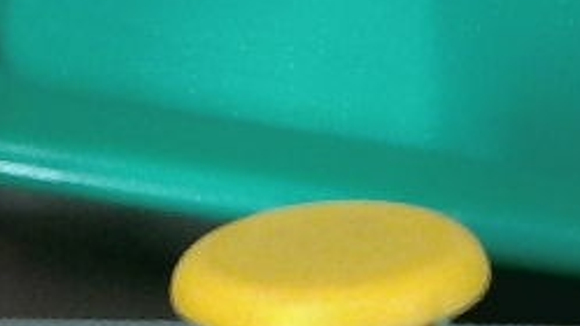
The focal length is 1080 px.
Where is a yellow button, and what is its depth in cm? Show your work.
Location: (324, 289)
Opposite edges: (173, 289), (483, 289)
Size in the image = 483 − 173 = 310 px
Real size ≈ 4.1 cm
Distance from the camera = focal length × real size / size in the image = 1080 × 4.1 / 310 = 14.3 cm
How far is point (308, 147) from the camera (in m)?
0.252
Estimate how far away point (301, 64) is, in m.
0.259
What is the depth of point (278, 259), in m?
0.146
